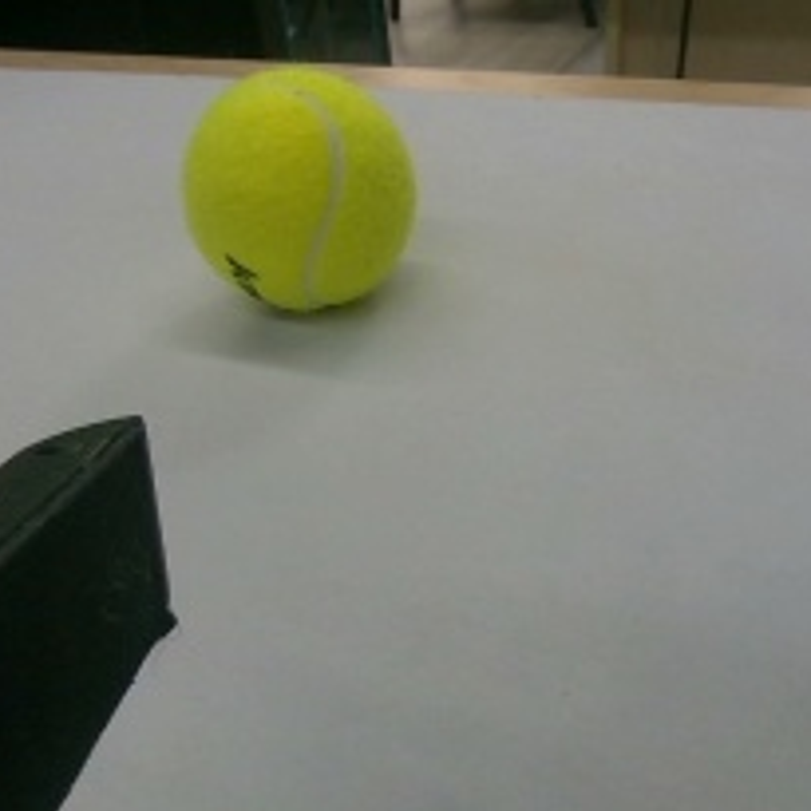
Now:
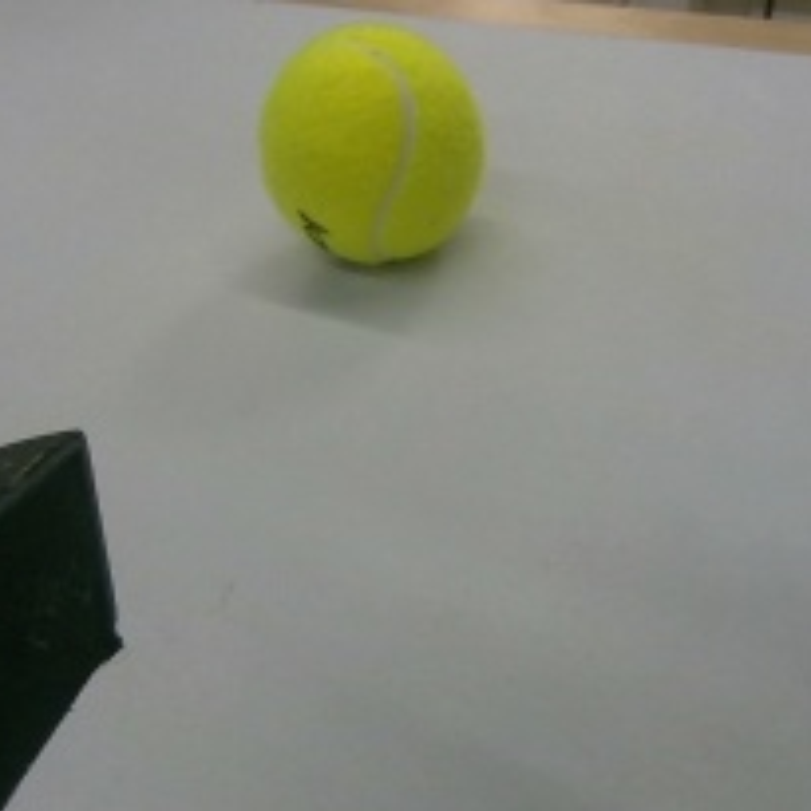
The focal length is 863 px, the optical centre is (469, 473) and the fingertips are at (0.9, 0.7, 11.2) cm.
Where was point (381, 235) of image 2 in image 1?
[314, 277]
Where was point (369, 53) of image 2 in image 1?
[293, 92]
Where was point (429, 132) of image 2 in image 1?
[358, 169]
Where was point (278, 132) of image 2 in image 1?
[202, 176]
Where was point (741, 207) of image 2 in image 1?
[676, 241]
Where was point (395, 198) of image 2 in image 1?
[326, 237]
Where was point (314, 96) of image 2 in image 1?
[238, 136]
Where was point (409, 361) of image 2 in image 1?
[351, 402]
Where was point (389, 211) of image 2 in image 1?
[321, 251]
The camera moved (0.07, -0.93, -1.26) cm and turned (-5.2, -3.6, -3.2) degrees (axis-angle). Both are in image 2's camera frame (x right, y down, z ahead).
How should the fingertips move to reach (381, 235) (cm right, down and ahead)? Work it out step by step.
In image 1: (314, 277)
Lens distortion: small
Without the rotation = (314, 277) rotated by (5.2, 3.6, 3.2) degrees = (380, 188)
Parallax in y = 188 − 235 = -47 px
Pixels from centre = 188 − 473 = -285 px
Depth = (focal length × move down − pixels from centre × move ahead) ÷ parallax = (863 × (-0.93) − (-285) × (-1.26)) ÷ (-47) = (-802.59 − 359.1) ÷ (-47) = -1161.69 ÷ (-47) = 24.7 cm
Right of the camera = (x − centre x) × depth ÷ focal length = (381 − 469) × 24.7 ÷ 863 = -2.5 cm
Down from the camera = (y − centre y) × depth ÷ focal length = (235 − 473) × 24.7 ÷ 863 = -6.8 cm
Offset = (right, down, depth) − fingertips = (-2.5, -6.8, 24.7) − (0.9, 0.7, 11.2) = (-3.4, -7.5, 13.5) cm
Is that point where the fingertips would close? no
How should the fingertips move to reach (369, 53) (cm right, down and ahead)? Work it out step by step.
In image 1: (293, 92)
Lens distortion: small
Without the rotation = (293, 92) rotated by (5.2, 3.6, 3.2) degrees = (366, -9)
Parallax in y = -9 − 53 = -62 px
Pixels from centre = -9 − 473 = -482 px
Depth = (focal length × move down − pixels from centre × move ahead) ÷ parallax = (863 × (-0.93) − (-482) × (-1.26)) ÷ (-62) = (-802.59 − 607.32) ÷ (-62) = -1409.91 ÷ (-62) = 22.7 cm
Right of the camera = (x − centre x) × depth ÷ focal length = (369 − 469) × 22.7 ÷ 863 = -2.6 cm
Down from the camera = (y − centre y) × depth ÷ focal length = (53 − 473) × 22.7 ÷ 863 = -11.0 cm
Offset = (right, down, depth) − fingertips = (-2.6, -11.0, 22.7) − (0.9, 0.7, 11.2) = (-3.5, -11.7, 11.5) cm
Is that point where the fingertips would close? no
